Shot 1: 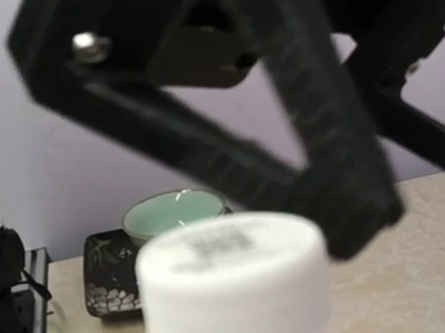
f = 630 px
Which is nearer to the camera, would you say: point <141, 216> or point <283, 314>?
Point <283, 314>
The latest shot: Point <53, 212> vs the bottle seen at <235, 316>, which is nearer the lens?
The bottle seen at <235, 316>
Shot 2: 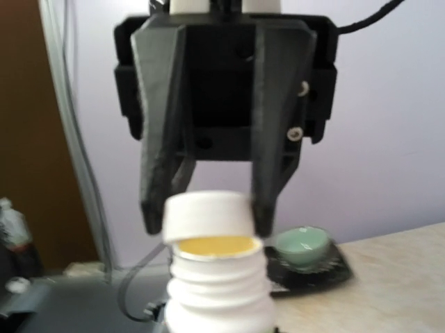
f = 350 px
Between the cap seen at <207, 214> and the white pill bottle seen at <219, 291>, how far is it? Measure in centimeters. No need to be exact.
2 cm
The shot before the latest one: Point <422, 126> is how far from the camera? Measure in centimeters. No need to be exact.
18 cm
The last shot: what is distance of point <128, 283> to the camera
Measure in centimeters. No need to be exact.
80 cm
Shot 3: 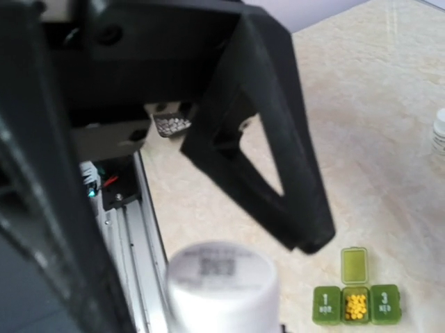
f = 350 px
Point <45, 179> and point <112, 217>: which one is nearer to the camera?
Point <45, 179>
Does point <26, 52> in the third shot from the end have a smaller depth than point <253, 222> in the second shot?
No
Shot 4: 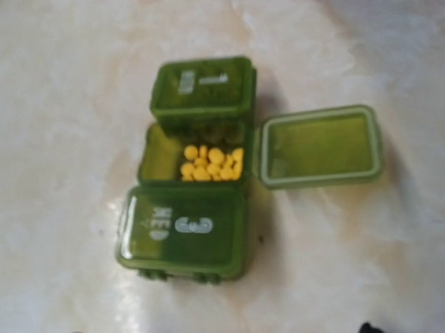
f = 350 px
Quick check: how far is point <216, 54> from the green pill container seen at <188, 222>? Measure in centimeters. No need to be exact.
10 cm
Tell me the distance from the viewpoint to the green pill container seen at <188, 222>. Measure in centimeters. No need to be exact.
11 cm
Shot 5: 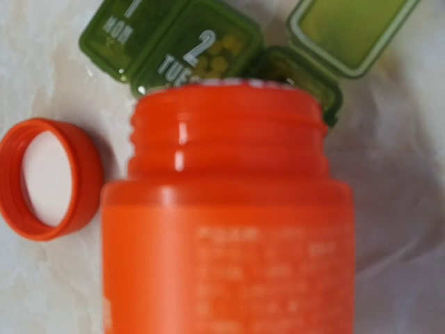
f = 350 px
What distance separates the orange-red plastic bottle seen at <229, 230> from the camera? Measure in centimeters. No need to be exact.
5 cm
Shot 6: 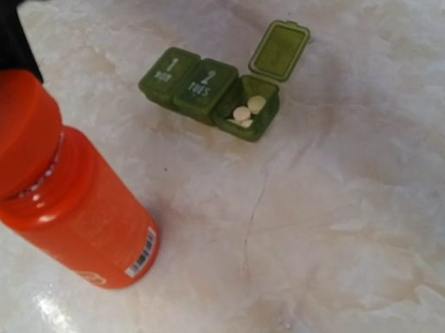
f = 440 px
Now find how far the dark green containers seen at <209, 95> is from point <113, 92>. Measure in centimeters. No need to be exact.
9 cm
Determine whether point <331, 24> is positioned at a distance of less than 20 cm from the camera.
No
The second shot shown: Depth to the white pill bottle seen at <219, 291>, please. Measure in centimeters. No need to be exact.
7 cm
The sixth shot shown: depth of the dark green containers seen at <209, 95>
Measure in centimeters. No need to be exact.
27 cm
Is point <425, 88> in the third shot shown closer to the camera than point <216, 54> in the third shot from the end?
No
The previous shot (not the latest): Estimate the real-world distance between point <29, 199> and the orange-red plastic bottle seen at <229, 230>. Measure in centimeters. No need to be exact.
14 cm
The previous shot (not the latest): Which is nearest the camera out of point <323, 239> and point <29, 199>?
Point <323, 239>
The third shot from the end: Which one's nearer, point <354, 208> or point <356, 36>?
Point <354, 208>
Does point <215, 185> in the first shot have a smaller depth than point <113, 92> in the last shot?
Yes
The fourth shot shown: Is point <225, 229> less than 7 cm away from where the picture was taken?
No
